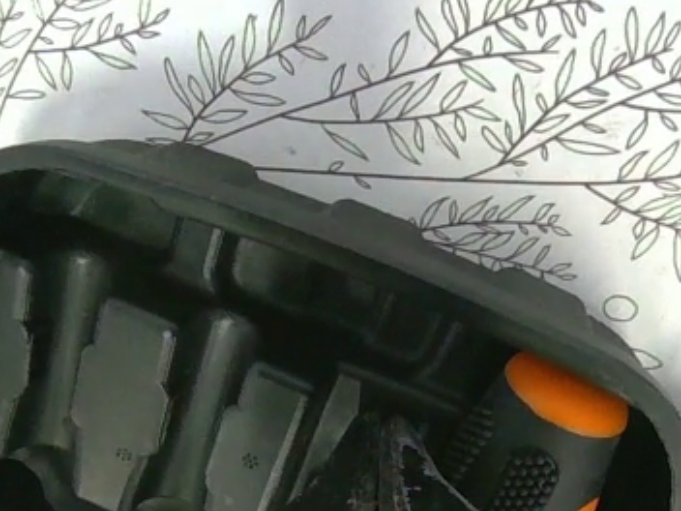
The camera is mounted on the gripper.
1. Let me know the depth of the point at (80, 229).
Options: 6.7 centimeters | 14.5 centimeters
14.5 centimeters
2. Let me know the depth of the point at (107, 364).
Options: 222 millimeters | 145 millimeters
145 millimeters
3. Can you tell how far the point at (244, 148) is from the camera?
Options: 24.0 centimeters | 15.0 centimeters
15.0 centimeters
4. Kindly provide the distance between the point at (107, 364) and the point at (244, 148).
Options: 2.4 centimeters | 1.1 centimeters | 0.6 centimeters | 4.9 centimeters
4.9 centimeters
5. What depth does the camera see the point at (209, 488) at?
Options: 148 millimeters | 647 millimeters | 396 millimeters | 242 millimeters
148 millimeters
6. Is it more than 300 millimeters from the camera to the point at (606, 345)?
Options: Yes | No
No
